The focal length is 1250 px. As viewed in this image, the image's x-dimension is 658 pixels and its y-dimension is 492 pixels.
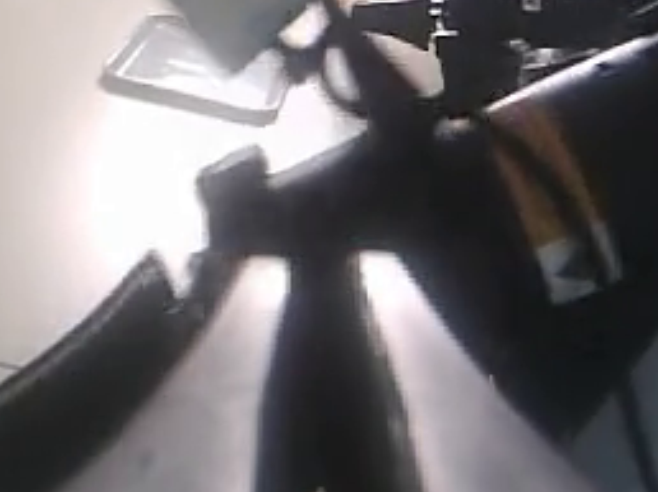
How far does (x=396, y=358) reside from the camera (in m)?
0.096

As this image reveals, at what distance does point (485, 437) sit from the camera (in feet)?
0.281

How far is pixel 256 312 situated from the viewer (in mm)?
102

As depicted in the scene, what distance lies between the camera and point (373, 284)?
110 millimetres

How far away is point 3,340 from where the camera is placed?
0.762m

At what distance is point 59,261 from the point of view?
2.793 feet

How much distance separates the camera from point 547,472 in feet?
0.267

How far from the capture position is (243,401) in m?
0.089
